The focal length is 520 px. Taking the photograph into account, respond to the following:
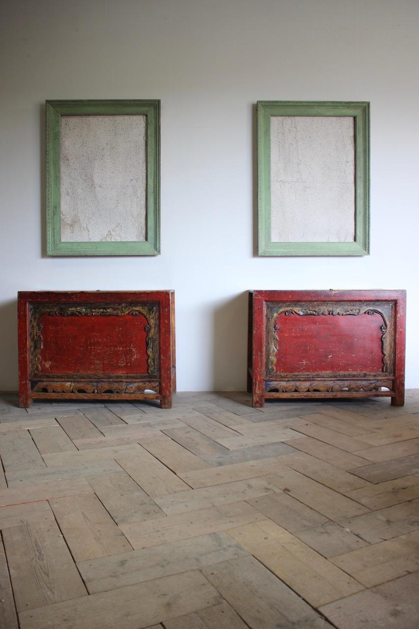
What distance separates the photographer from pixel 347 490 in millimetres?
1914

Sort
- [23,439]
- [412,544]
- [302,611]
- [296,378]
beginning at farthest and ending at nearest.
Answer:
[296,378], [23,439], [412,544], [302,611]

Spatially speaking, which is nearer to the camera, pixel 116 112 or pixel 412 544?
pixel 412 544

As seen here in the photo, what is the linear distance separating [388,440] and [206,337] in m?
1.50

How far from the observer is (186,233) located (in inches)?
141

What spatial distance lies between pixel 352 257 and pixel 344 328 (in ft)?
2.19

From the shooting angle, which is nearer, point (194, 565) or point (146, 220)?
point (194, 565)

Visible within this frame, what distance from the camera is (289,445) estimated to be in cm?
244

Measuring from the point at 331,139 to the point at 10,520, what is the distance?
3050mm

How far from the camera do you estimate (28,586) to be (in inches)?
52.3

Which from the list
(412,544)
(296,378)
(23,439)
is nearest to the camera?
(412,544)

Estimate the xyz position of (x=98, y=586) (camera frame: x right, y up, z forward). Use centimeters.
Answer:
(-28, -70, 133)

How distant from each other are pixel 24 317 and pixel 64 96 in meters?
1.56

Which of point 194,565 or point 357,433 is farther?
point 357,433

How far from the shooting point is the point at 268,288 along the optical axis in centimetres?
362

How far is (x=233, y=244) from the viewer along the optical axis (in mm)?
3604

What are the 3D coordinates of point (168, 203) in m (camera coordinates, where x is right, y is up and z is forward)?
(-0.28, 0.77, 3.57)

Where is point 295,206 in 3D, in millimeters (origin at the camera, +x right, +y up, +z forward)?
(593, 747, 3566)

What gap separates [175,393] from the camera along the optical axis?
3.60 m

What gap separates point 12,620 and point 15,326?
8.66 ft

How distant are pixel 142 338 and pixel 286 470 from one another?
1392 mm

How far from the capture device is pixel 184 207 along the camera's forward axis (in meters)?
3.58

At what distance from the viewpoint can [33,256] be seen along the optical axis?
3.57 m
